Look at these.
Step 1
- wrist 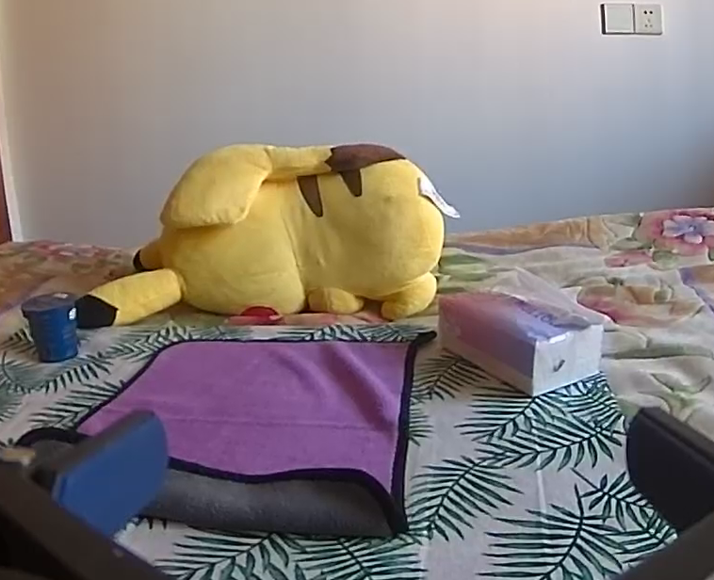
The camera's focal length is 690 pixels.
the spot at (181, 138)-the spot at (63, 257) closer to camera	the spot at (63, 257)
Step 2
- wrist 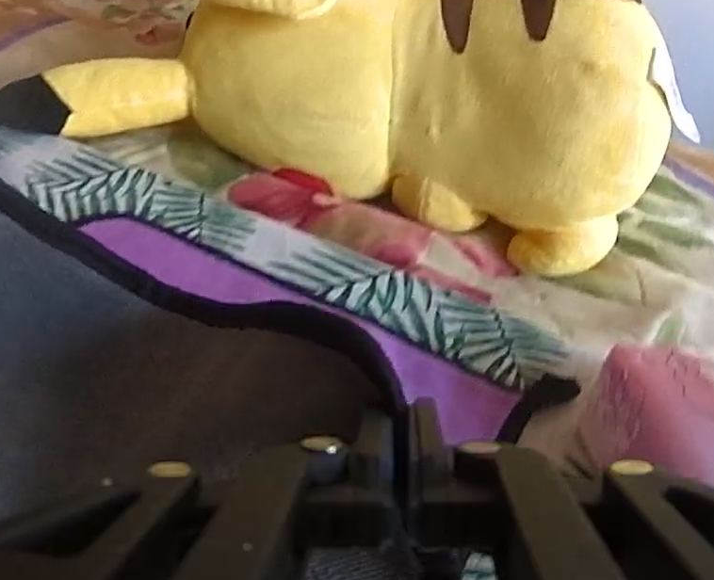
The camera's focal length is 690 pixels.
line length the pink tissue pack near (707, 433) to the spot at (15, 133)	0.50 metres
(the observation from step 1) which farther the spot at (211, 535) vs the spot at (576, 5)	the spot at (576, 5)
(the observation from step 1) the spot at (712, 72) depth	1.68 metres
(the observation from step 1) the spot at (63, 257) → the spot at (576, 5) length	1.42 metres
